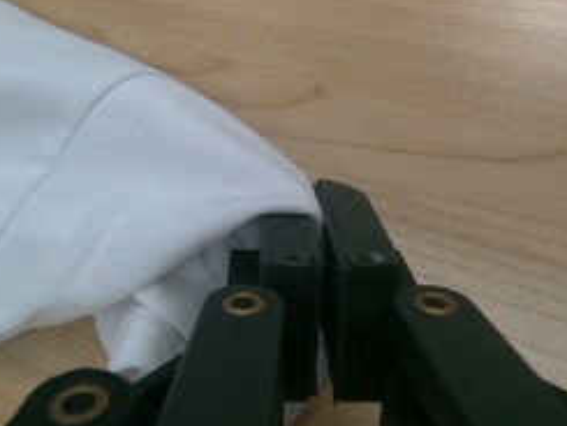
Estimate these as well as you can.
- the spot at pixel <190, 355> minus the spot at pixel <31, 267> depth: -3.4 centimetres.
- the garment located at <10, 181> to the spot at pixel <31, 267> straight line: 1.9 centimetres.
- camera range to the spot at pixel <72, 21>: 17.4 centimetres.
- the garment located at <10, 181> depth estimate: 10.0 centimetres.
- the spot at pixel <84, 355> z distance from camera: 10.1 centimetres.
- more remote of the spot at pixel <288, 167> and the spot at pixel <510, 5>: The spot at pixel <510, 5>.
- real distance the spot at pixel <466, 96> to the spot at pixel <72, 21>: 13.5 centimetres.
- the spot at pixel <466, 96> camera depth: 13.9 centimetres.
